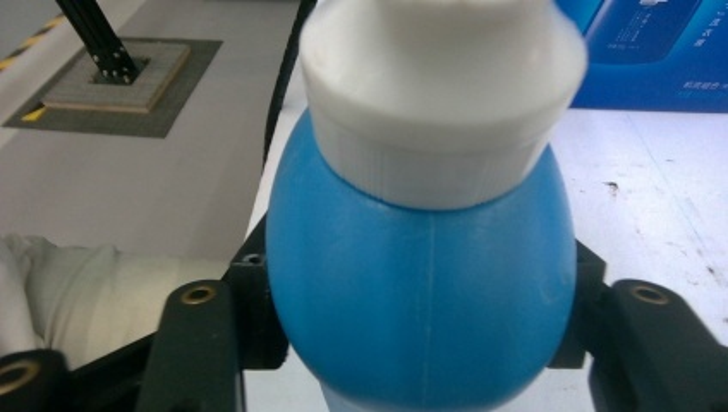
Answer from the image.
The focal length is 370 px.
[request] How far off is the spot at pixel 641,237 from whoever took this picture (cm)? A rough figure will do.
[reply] 24 centimetres
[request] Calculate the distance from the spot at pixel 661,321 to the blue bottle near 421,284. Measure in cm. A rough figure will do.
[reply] 4 centimetres
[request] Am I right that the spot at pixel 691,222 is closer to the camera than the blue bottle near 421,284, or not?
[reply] no
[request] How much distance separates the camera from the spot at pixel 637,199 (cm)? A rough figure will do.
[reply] 26 centimetres
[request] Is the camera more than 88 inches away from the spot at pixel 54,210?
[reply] no
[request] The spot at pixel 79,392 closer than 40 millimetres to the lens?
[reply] no
